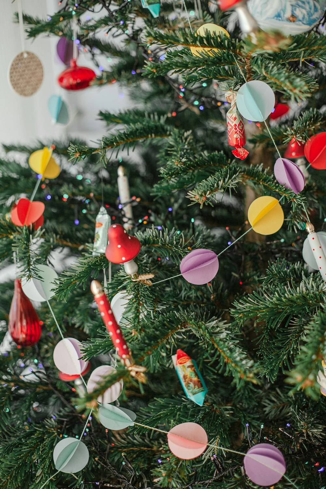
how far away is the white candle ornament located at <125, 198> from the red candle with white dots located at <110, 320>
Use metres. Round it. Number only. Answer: 0.28
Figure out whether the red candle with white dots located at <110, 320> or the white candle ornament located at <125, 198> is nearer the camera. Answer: red candle with white dots
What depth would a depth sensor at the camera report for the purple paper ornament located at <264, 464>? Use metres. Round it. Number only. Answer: 0.50
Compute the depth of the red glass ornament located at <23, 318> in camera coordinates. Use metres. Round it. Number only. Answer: 0.63
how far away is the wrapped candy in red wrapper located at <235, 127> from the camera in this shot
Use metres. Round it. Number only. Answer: 0.52
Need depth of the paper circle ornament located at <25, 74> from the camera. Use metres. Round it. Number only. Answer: 0.77
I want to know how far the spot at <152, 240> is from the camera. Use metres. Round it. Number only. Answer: 0.57
